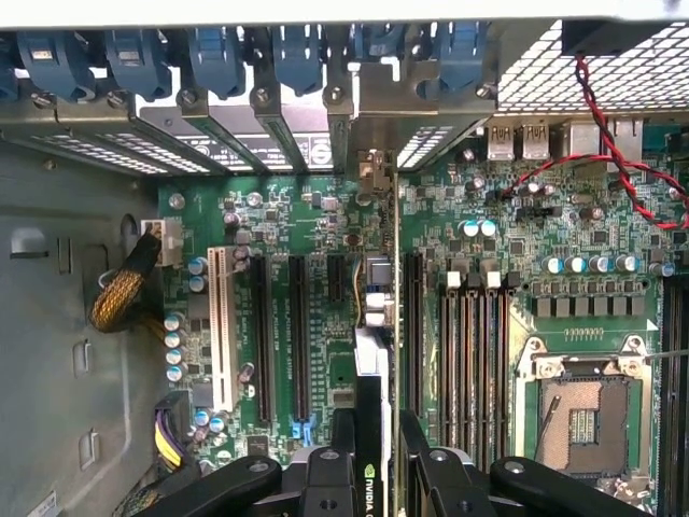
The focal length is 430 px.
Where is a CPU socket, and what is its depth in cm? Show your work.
Location: (581, 414)
Edges: (515, 410), (650, 410)
Size in the image = 650 − 515 = 135 px
Actual size ≈ 7.7 cm
Depth = focal length × actual size / size in the image = 430 × 7.7 / 135 = 24.5 cm
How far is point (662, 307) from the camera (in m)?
0.232
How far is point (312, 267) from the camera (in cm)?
23.0
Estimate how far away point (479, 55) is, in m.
0.103
